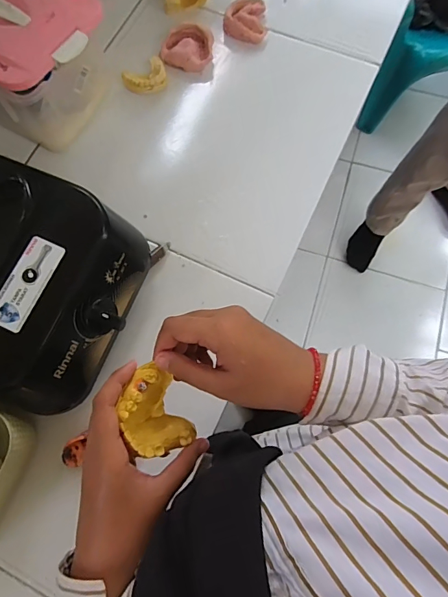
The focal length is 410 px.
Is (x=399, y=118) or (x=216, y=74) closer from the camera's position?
(x=216, y=74)

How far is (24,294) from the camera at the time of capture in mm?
402

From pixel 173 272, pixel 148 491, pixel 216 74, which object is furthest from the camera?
pixel 216 74

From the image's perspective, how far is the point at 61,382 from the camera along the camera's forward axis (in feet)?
1.421

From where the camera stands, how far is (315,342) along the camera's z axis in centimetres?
136.8

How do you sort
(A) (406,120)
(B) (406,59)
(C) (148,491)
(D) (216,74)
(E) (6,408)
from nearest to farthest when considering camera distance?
(C) (148,491) → (E) (6,408) → (D) (216,74) → (B) (406,59) → (A) (406,120)

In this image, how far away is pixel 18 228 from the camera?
419 mm

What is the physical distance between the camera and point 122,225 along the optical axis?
463 millimetres

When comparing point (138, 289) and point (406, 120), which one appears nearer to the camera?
point (138, 289)

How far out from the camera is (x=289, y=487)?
0.245m

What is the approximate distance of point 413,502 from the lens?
202 millimetres

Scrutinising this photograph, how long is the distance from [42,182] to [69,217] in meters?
0.052

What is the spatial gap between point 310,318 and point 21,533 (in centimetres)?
107.6

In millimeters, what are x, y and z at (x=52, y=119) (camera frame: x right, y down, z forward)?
(-222, -231, 508)

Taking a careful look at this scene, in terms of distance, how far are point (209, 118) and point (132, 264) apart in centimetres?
30.1

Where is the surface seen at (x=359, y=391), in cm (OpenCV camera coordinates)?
(9.8, 6.7, 30.6)

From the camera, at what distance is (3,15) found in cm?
45.7

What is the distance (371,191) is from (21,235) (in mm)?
1268

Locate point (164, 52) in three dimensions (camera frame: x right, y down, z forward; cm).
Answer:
(-9.0, -37.0, 59.8)

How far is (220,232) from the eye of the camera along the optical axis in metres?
0.641

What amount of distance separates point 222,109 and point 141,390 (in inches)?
19.25

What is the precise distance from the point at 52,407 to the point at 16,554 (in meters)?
0.162

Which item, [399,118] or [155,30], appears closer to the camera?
[155,30]
